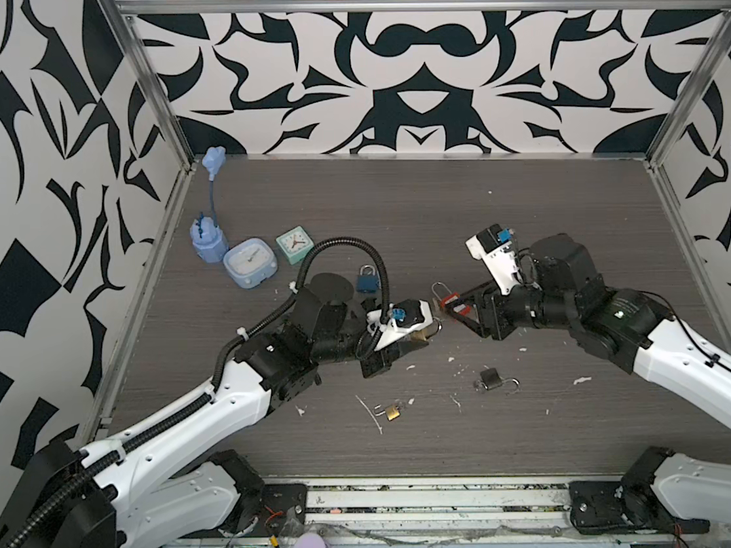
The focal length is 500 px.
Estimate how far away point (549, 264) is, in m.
0.589
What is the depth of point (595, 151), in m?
1.291
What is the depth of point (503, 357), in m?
0.918
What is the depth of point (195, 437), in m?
0.487
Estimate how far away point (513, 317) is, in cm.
66.3
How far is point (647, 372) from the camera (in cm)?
53.1
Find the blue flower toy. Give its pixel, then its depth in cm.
(209, 244), 99.9 cm
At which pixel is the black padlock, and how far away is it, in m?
(490, 378), 0.885 m
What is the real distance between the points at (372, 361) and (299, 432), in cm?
26.0
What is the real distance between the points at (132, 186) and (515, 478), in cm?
93.6
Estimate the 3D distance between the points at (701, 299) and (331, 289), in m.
0.807
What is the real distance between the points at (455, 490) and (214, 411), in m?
0.459
